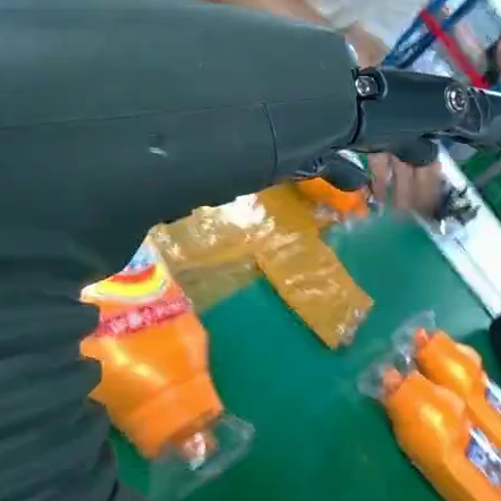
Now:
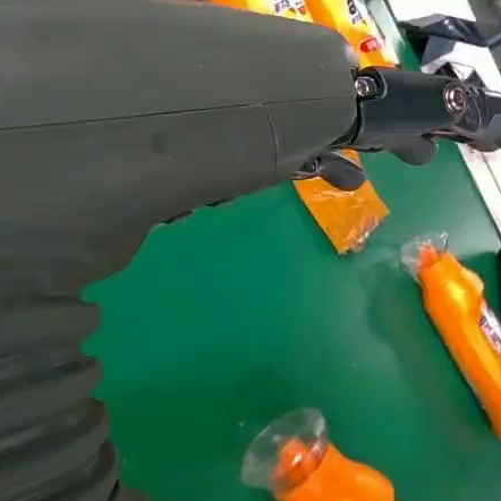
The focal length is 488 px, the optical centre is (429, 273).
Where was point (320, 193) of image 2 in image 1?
[303, 293]
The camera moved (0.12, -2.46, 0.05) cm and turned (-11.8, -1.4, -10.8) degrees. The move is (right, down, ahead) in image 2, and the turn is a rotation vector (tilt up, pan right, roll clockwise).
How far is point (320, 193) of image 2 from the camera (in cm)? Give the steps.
Match in image 1: (303, 293)
Lens distortion: small
Without the rotation = (303, 293) rotated by (11.8, 1.4, 10.8) degrees = (322, 169)
Disparity in y = 169 − 193 = -24 px
Pixels from centre = 169 − 273 = -104 px
Depth = (focal length × move down − pixels from centre × move ahead) / disparity = (488 × (-2.46) − (-104) × 0.05) / (-24) = (-1200.48 − (-5.2)) / (-24) = -1195.28 / (-24) = 49.8 cm
